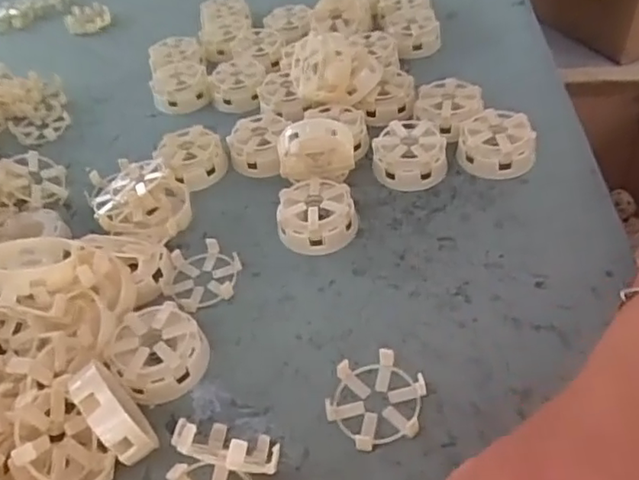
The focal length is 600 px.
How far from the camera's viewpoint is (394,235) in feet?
1.65

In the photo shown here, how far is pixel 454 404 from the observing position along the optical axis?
39.2 cm

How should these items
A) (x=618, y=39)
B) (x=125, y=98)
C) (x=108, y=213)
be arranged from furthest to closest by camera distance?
(x=618, y=39)
(x=125, y=98)
(x=108, y=213)

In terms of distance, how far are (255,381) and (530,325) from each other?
19.6 cm

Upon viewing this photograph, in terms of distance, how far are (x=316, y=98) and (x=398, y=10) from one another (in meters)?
0.21

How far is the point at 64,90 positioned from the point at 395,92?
39.4 centimetres

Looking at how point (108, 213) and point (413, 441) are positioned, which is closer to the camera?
point (413, 441)

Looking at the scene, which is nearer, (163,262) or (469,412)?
(469,412)

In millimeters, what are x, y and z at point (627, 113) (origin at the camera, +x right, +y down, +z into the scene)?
(589, -242, 1149)

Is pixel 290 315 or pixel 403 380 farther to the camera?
pixel 290 315

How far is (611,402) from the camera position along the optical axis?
0.30 m

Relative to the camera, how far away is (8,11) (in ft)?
2.89

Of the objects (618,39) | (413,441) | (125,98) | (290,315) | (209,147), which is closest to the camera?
(413,441)

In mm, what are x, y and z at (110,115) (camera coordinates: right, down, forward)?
(-239, -142, 682)

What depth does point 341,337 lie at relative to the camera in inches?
17.21

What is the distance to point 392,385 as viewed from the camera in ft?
1.32

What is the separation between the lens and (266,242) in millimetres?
517

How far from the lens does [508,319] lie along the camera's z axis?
1.412 feet

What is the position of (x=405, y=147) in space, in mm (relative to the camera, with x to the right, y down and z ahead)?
(75, -82, 530)

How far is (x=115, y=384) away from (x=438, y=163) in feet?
1.03

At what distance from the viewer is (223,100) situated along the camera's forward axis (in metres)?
0.65

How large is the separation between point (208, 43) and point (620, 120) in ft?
2.73

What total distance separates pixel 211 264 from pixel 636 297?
31.2cm
